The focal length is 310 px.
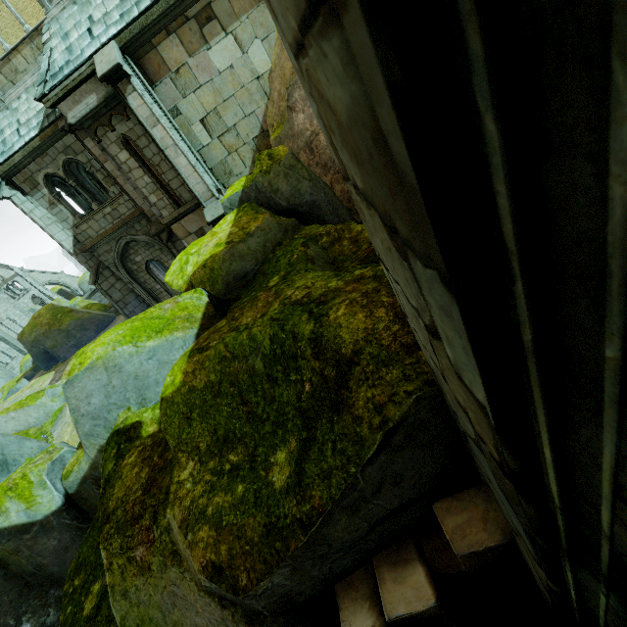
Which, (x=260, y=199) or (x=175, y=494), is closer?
(x=175, y=494)

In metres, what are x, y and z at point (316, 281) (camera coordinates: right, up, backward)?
(0.04, 0.34, -3.35)

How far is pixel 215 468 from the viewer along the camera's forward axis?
2.57 metres

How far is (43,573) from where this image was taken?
13.5 feet

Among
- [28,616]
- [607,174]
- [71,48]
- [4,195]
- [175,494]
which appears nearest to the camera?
[607,174]

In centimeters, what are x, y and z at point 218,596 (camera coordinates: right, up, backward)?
(-67, -201, -223)

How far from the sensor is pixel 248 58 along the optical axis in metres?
8.87

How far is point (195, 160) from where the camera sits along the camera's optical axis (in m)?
9.77

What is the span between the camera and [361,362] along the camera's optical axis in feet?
6.98

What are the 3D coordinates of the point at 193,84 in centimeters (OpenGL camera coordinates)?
(-347, 661, -906)

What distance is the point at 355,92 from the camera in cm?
40

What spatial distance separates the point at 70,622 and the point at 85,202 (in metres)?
16.6

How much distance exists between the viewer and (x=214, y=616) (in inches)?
88.4

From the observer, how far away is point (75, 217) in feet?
41.9

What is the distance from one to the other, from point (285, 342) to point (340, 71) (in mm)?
2463

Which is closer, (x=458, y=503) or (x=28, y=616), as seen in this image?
(x=458, y=503)

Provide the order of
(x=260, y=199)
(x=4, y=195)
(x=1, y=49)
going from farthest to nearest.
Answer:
(x=1, y=49), (x=4, y=195), (x=260, y=199)

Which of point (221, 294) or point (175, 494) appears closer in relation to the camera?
point (175, 494)

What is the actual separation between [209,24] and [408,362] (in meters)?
10.9

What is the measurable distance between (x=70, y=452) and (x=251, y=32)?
1069cm

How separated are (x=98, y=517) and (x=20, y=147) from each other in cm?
1353

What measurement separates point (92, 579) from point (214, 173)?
1031cm

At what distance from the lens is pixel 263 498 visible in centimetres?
225
